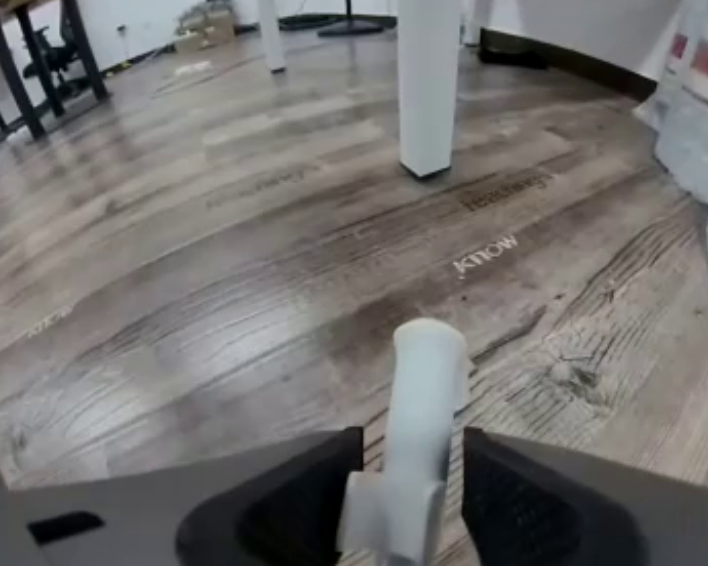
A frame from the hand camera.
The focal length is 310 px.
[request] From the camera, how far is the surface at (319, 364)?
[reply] 23.9cm
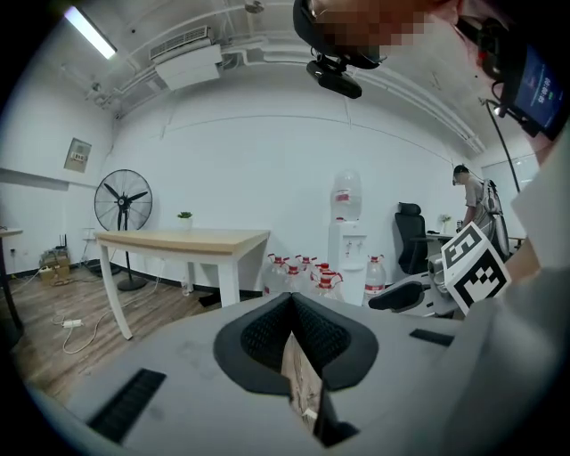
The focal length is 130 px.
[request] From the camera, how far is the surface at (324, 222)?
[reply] 136.1cm
